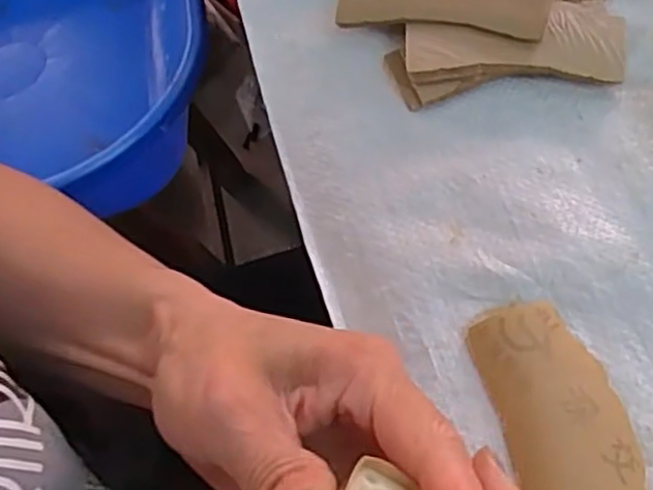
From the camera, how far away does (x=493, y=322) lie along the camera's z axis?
0.278m

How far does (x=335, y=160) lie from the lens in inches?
13.28

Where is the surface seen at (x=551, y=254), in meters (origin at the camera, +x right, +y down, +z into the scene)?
(0.098, 0.004, 0.287)

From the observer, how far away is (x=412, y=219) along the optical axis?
0.314 meters

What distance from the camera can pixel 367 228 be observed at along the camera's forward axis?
12.53 inches

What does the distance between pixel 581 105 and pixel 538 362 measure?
5.36 inches

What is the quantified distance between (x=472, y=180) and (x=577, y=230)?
55 mm

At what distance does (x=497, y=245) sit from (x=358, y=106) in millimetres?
106

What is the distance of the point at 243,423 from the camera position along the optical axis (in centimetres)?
20.3

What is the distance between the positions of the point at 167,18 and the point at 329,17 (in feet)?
1.500

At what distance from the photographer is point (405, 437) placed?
0.191m

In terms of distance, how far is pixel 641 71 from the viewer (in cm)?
32.0

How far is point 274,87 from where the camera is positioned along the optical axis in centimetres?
36.6

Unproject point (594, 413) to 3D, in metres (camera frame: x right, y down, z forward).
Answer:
(0.103, 0.064, 0.255)

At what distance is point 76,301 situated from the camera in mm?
282

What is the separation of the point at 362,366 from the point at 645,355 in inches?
5.17

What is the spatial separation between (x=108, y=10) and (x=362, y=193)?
0.604 meters

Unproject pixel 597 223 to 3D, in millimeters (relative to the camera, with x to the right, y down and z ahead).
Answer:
(122, -9, 291)
